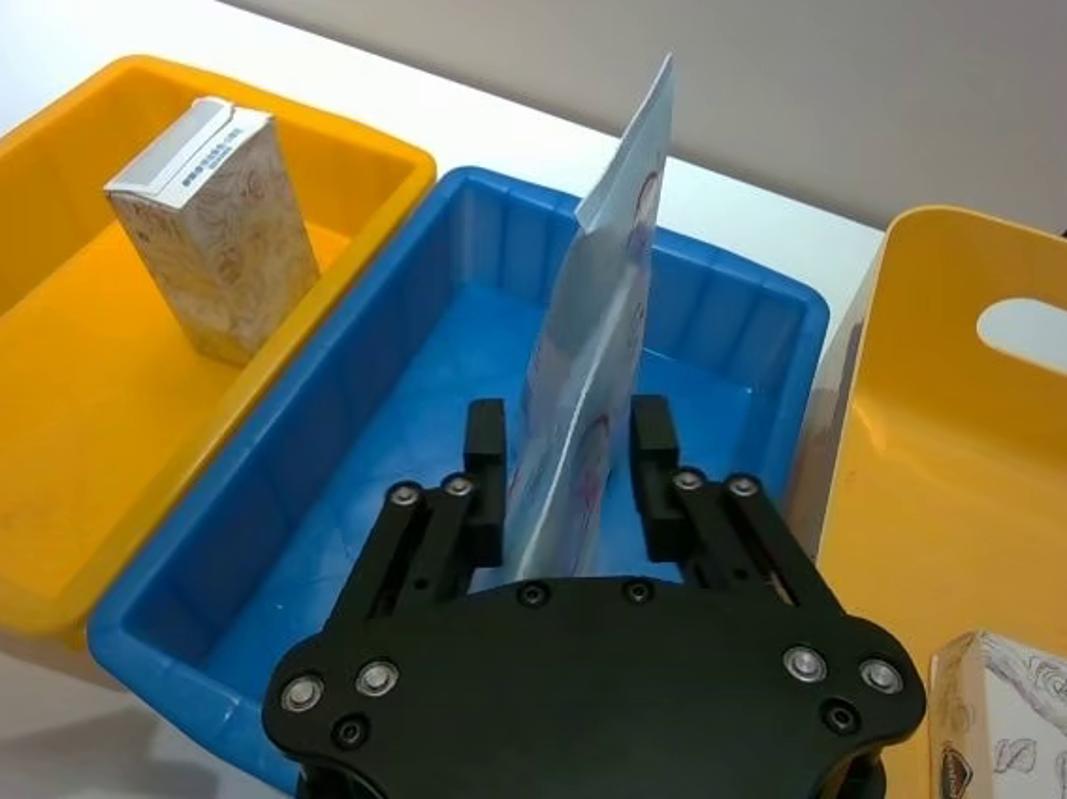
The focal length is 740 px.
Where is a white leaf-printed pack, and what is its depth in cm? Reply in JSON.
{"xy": [204, 202], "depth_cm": 26.5}
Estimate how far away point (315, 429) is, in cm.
27.7
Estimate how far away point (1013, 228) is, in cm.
27.2
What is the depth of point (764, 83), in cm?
41.5
